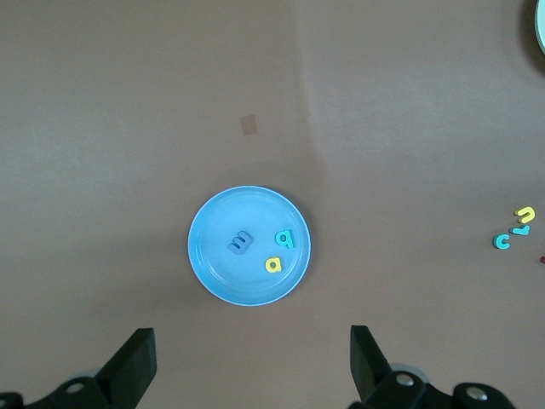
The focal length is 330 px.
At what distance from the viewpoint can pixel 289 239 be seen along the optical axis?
541mm

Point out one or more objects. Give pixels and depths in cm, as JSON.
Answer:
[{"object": "blue plate", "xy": [231, 282], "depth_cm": 55.6}]

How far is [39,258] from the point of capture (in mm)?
570

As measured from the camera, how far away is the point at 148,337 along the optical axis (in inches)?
5.66

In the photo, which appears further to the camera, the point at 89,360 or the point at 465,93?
the point at 89,360

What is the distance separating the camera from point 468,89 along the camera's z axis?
518 mm

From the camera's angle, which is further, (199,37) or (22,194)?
(22,194)

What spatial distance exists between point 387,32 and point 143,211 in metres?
0.489

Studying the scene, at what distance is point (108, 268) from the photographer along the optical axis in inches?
22.38

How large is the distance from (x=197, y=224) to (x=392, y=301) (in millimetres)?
352

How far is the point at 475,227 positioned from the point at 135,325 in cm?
60.4

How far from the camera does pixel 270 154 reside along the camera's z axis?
53.9cm

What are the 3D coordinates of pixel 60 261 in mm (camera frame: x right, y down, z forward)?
(-375, 92, 569)

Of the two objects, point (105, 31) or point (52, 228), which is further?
point (52, 228)

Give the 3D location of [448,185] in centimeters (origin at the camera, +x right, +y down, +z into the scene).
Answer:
(28.2, -3.7, 53.5)

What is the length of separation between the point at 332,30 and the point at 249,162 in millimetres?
244

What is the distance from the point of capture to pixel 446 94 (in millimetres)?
520

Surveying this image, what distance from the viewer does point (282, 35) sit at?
20.35 inches
